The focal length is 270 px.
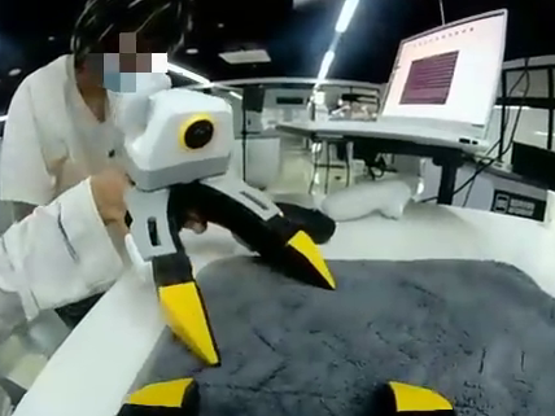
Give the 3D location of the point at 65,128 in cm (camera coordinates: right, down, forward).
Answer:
(-41.0, -18.1, 40.7)

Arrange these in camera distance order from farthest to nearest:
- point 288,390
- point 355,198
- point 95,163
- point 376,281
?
point 95,163
point 355,198
point 376,281
point 288,390

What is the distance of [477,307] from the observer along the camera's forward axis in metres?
0.155

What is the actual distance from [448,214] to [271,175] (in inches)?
131.08

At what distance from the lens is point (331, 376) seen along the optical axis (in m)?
0.113

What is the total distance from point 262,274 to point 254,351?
0.083 meters

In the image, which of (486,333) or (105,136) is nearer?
(486,333)

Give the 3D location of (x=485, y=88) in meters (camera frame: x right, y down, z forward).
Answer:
(0.290, -0.191, 0.283)

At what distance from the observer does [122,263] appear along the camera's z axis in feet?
0.781

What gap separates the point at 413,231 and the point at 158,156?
29.7 centimetres

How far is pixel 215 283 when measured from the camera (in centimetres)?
19.8

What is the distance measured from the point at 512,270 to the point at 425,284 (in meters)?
0.126

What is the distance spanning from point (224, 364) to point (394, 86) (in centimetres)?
64.6

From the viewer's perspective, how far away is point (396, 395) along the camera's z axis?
0.082 m

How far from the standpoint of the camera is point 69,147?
416 mm

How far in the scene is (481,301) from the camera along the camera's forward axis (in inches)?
6.36

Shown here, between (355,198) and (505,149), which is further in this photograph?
(505,149)

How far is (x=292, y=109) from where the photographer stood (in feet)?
20.548

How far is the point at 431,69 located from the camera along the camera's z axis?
0.423m

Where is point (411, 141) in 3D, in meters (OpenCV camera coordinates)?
(0.158, -0.086, 0.297)

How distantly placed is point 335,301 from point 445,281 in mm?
103

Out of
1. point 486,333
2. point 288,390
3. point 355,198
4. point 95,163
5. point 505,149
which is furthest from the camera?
point 505,149

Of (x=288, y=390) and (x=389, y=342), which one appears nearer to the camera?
(x=288, y=390)
